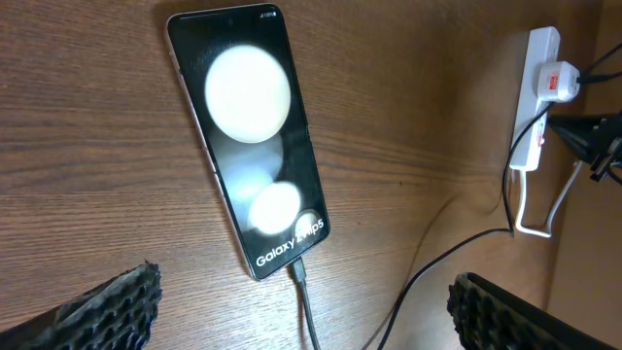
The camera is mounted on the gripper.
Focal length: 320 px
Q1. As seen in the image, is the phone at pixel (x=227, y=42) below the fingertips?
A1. No.

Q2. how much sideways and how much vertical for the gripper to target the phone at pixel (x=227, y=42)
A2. Left 4.6 centimetres / up 6.2 centimetres.

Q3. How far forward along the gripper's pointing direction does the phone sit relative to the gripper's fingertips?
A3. 11.8 centimetres.

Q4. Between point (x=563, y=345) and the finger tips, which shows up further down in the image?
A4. Point (x=563, y=345).

